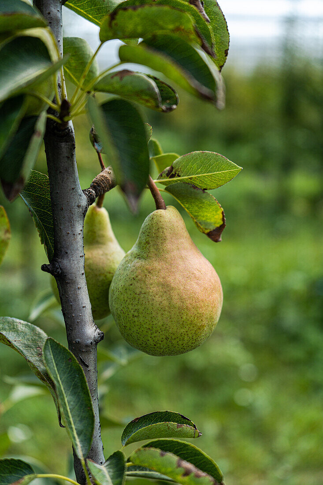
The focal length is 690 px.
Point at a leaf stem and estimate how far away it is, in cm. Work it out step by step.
Position in the image: (85, 73)
Opposite edges: (71, 103), (101, 42)
Span in the image = √((101 − 71)² + (103 − 42)²) = 68 px
True span ≈ 3.9 cm
Distance from the camera = focal length × true span / span in the image = 690 × 3.9 / 68 = 39.6 cm
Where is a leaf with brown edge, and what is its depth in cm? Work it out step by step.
Position in the image: (159, 427)
Opposite edges: (123, 430), (194, 424)
Span in the image = √((194 − 123)² + (430 − 424)²) = 71 px
True span ≈ 4.3 cm
Distance from the camera = focal length × true span / span in the image = 690 × 4.3 / 71 = 41.8 cm
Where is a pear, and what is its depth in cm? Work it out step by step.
Position in the image: (165, 289)
Opposite edges: (163, 210), (167, 354)
Span in the image = √((167 − 163)² + (354 − 210)²) = 144 px
True span ≈ 9.8 cm
Distance from the camera = focal length × true span / span in the image = 690 × 9.8 / 144 = 47.0 cm
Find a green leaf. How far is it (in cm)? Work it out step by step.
Position in the image: (71, 394)
Opposite edges: (53, 339), (86, 454)
Span in the image = √((86 − 53)² + (454 − 339)²) = 120 px
True span ≈ 6.8 cm
Distance from the camera = focal length × true span / span in the image = 690 × 6.8 / 120 = 39.1 cm
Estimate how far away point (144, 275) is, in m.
0.466
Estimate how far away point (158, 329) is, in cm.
45.6
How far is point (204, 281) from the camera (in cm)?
47.2
